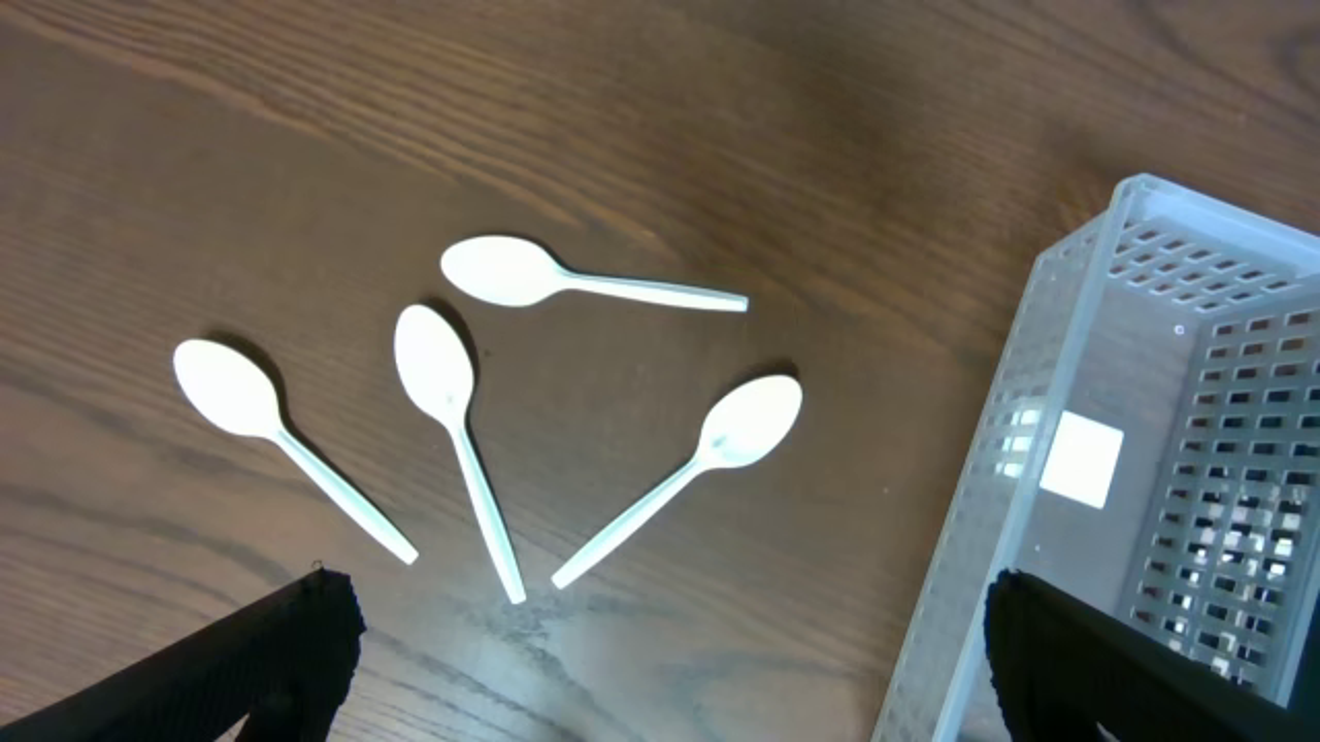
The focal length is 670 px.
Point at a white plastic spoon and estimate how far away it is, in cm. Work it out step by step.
Location: (502, 268)
Opposite edges: (442, 258), (696, 309)
Apparent size = sqrt((696 - 442)^2 + (309 - 258)^2) = 259 px
Physical size ≈ 14.3 cm
Depth = focal length * physical size / apparent size = 670 * 14.3 / 259 = 37.0 cm
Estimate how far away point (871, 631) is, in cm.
36.1
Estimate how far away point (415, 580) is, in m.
0.360
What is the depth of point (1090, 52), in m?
0.396
